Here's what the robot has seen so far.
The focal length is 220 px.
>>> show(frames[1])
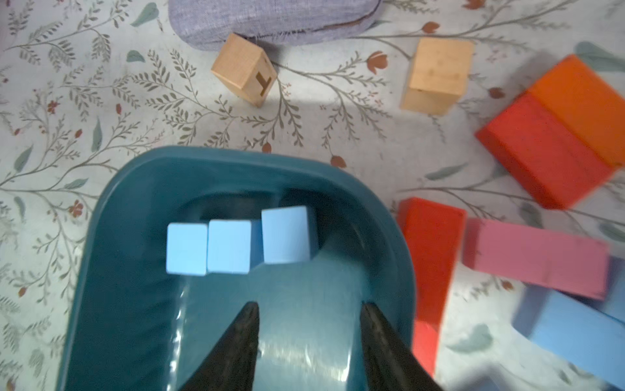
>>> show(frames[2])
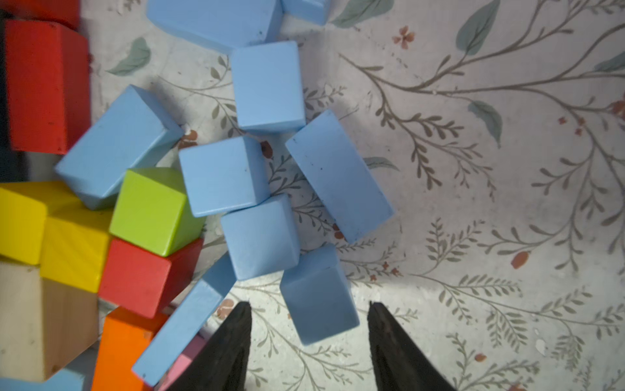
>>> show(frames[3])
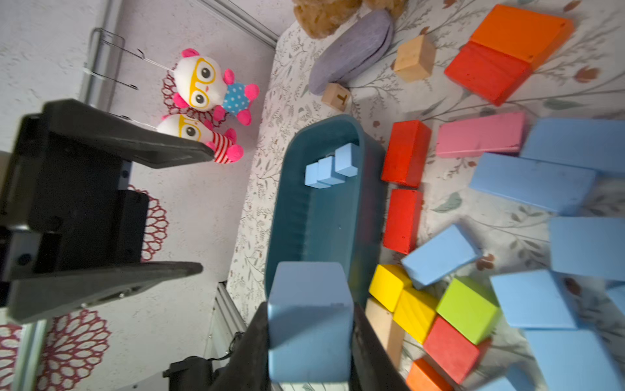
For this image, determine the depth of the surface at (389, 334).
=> 20.3 centimeters.
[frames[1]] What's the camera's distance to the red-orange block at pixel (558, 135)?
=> 12.3 centimeters.
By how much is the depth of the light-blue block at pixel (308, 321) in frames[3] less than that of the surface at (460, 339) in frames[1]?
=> 6.4 centimeters.
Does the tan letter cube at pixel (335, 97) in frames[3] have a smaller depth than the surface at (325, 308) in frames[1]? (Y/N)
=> N.
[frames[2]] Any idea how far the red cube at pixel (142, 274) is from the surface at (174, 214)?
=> 3.2 centimeters.
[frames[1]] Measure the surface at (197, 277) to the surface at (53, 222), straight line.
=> 16.9 centimeters.
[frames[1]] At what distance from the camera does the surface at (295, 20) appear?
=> 14.6 centimeters.
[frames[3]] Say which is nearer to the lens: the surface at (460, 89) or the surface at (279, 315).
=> The surface at (279, 315).
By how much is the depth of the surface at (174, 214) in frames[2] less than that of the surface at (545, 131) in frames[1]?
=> 2.4 centimeters.
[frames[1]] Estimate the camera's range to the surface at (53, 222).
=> 21.0 centimeters.
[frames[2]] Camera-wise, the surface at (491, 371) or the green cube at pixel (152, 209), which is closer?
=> The green cube at pixel (152, 209).
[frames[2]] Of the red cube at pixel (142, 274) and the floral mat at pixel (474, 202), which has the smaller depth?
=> The red cube.
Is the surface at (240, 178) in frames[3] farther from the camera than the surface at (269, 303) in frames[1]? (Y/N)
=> Y.
